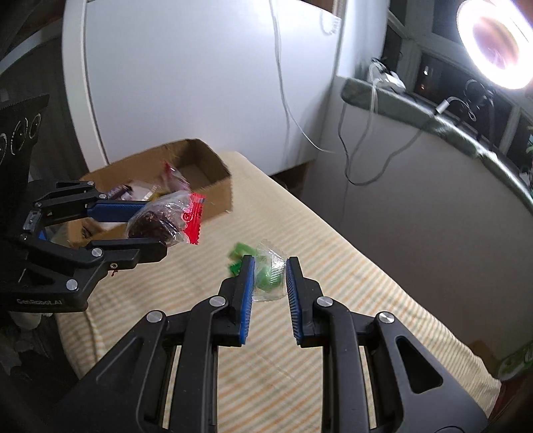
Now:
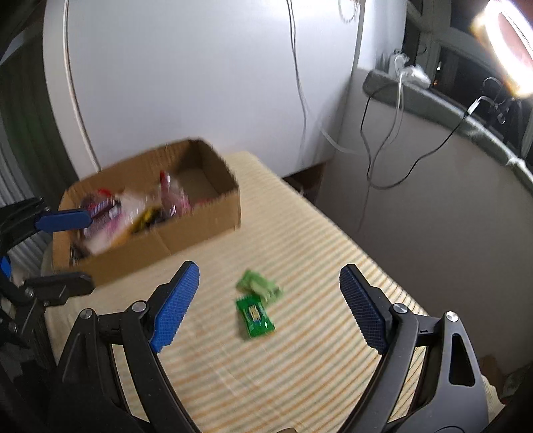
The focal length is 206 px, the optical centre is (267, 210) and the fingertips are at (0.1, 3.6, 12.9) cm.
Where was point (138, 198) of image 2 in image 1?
[146, 186]
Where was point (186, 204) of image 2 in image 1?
[187, 189]
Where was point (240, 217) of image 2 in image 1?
[232, 202]
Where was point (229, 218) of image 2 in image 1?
[223, 202]
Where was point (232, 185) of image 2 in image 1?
[225, 174]
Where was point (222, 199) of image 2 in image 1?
[218, 184]
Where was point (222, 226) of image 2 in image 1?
[217, 209]
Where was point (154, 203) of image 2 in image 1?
[161, 189]
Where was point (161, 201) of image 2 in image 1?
[167, 186]
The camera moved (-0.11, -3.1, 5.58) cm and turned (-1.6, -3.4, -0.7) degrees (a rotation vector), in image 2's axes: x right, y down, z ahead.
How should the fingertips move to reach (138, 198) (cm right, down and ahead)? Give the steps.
In image 1: (146, 186)
Lens distortion: large, but it has little effect on this depth
Corrected for the turn = (146, 186) rotated by (1.6, 3.4, 0.7) degrees = (162, 180)
Parallax in x = 162 - 138 = 24 px
Pixels from centre = 162 - 267 = -105 px
Depth = (focal length * move right - pixels from centre * move ahead) / parallax = (206 * (-0.11) - (-105) * 5.58) / 24 = (-22.66 - (-585.9)) / 24 = 563.24 / 24 = 23.5 cm
Right of the camera ≈ -17.2 cm
Down from the camera ≈ -1.6 cm
From the fingertips = (right, down, depth) - fingertips = (-17.2, -1.6, 23.5) - (0.1, 3.6, 12.9) = (-17.3, -5.2, 10.6) cm
Between the fingers? no
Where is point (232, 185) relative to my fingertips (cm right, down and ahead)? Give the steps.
In image 1: (225, 174)
Lens distortion: small
Corrected for the turn = (225, 174) rotated by (1.6, 3.4, 0.7) degrees = (238, 168)
Parallax in y = 168 - 185 = -17 px
Pixels from centre = 168 - 210 = -42 px
Depth = (focal length * move down - pixels from centre * move ahead) / parallax = (206 * (-3.1) - (-42) * 5.58) / (-17) = (-638.6 - (-234.36)) / (-17) = -404.24 / (-17) = 23.8 cm
Right of the camera ≈ -4.2 cm
Down from the camera ≈ -2.9 cm
From the fingertips = (right, down, depth) - fingertips = (-4.2, -2.9, 23.8) - (0.1, 3.6, 12.9) = (-4.3, -6.5, 10.9) cm
Between the fingers? no
